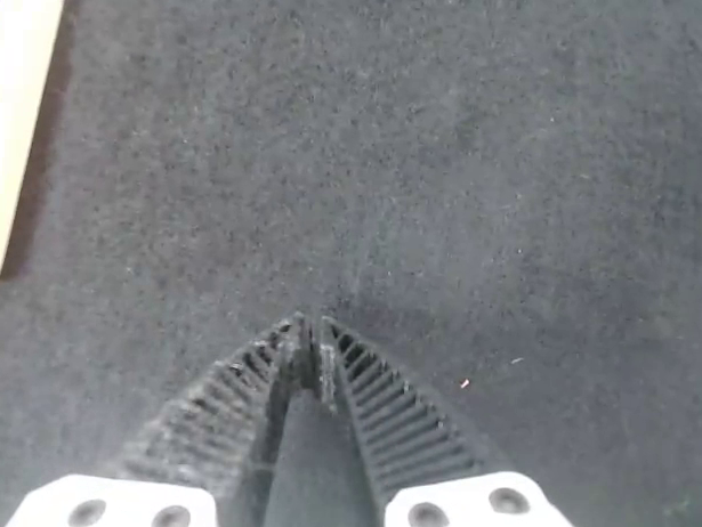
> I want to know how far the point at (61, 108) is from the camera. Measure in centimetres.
That's 13.8 centimetres.
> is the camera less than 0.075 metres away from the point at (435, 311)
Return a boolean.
false
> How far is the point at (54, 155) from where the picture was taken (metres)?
It's about 0.137 metres away.
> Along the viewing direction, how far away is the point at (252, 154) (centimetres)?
14.1 centimetres, roughly.
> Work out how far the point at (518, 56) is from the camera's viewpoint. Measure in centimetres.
The point at (518, 56) sits about 14.9 centimetres away.
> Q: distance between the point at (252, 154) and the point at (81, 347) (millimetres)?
Roughly 68 millimetres in a straight line.
